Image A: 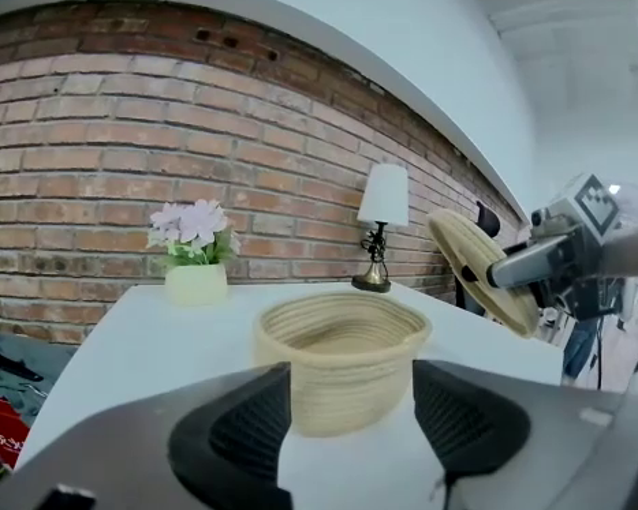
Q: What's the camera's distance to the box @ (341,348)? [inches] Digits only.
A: 10.7
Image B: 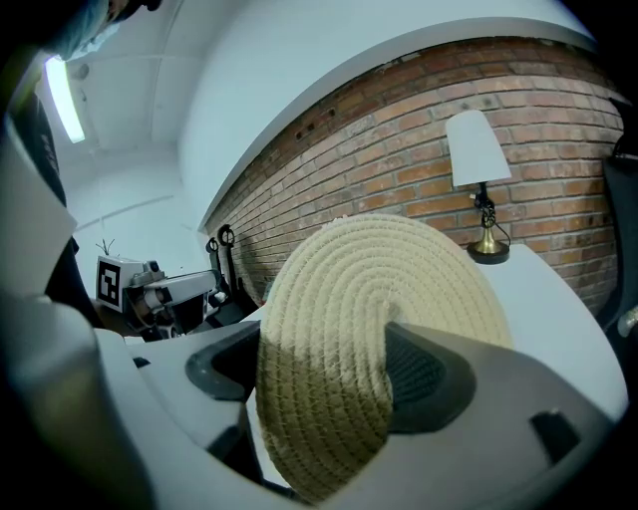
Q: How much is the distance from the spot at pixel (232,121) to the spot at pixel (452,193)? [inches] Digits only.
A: 44.8
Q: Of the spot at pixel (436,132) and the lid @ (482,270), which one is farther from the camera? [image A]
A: spot at pixel (436,132)
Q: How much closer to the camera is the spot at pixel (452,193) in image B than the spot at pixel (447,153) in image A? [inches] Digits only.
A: 19.5
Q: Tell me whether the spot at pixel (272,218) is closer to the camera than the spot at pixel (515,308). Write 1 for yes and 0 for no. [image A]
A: 0
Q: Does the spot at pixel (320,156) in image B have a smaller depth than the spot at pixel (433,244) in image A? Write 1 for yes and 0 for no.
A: 1
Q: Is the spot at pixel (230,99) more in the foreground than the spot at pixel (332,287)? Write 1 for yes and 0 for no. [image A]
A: 1
